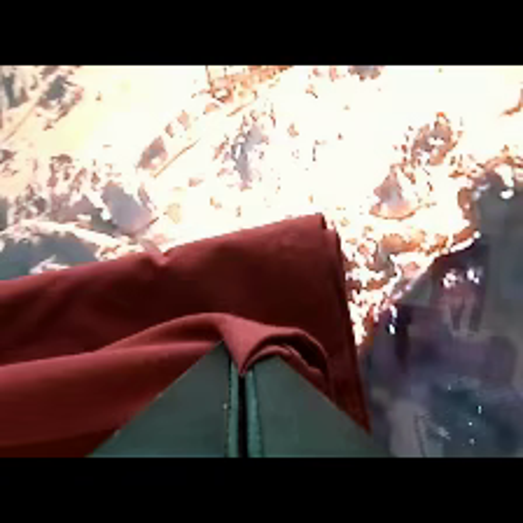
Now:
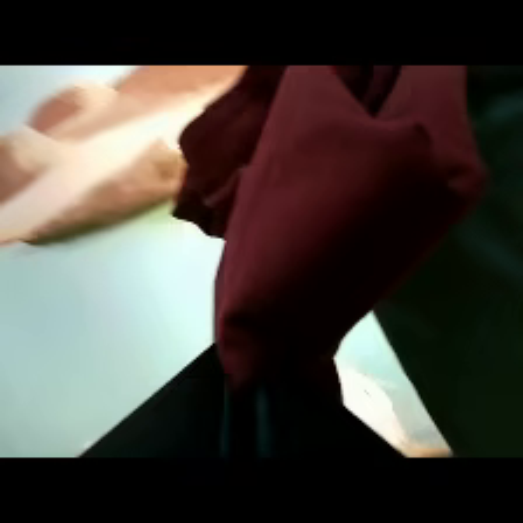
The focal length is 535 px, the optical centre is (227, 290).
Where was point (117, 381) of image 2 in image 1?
out of view
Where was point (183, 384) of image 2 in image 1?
on the gripper
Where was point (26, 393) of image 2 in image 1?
out of view
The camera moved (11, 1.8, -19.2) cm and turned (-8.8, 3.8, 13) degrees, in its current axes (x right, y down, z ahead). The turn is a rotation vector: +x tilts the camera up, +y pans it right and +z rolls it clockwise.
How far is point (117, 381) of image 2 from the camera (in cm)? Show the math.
Match in image 1: out of view, so can't triangulate
Estimated depth ≈ 46.4 cm
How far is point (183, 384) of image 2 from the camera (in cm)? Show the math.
Match in image 1: it moves with the camera, so can't triangulate
Estimated depth ≈ 12.9 cm
